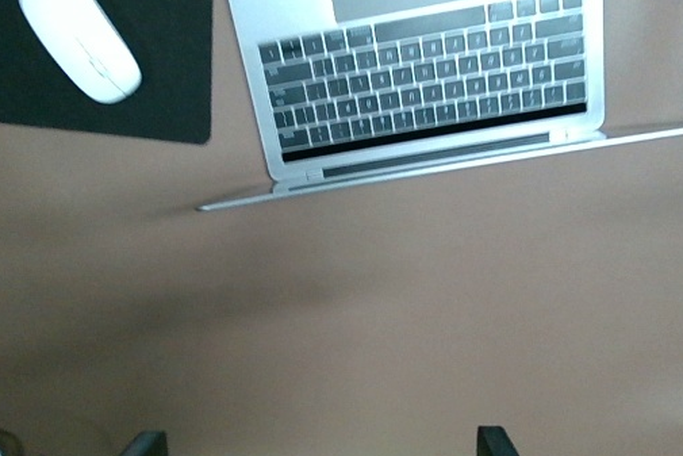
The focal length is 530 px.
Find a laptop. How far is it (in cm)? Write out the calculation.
Location: (413, 41)
Endpoints: (242, 58), (602, 6)
Size in pixels = sqrt((602 - 242)^2 + (58 - 6)^2) = 364 px
True size ≈ 30.5 cm
Depth = focal length * true size / size in pixels = 530 * 30.5 / 364 = 44.4 cm
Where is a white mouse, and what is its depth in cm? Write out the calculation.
Location: (64, 14)
Endpoints: (50, 52), (104, 15)
Size in pixels = sqrt((104 - 50)^2 + (52 - 15)^2) = 65 px
True size ≈ 5.6 cm
Depth = focal length * true size / size in pixels = 530 * 5.6 / 65 = 45.7 cm
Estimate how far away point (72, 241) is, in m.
0.512
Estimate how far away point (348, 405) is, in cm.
57.2
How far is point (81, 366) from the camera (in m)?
0.560
